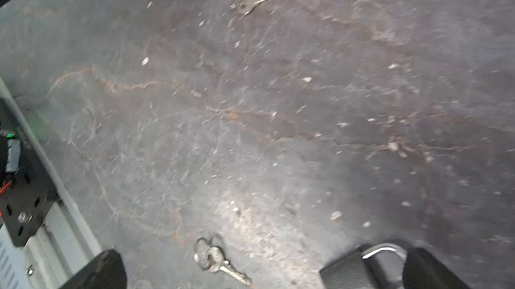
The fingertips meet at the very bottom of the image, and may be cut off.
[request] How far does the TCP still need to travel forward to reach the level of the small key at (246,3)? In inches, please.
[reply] 8.1 inches
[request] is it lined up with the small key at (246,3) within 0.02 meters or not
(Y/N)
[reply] N
